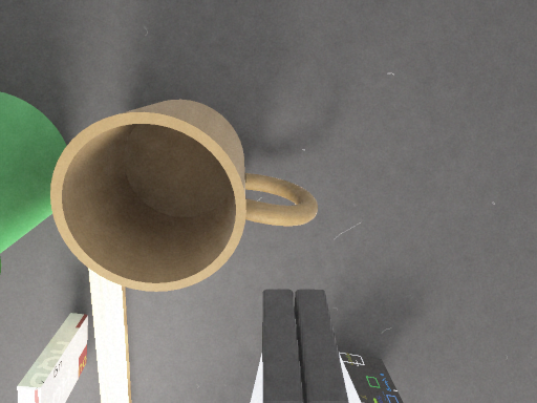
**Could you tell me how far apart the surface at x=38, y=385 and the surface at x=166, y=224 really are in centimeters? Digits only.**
11.3

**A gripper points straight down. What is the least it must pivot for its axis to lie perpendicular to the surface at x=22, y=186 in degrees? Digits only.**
89

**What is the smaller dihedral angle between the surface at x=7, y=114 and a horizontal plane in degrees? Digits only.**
89

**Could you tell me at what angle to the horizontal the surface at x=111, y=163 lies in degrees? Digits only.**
90

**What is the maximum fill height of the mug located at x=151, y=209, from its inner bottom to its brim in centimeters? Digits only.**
7.8

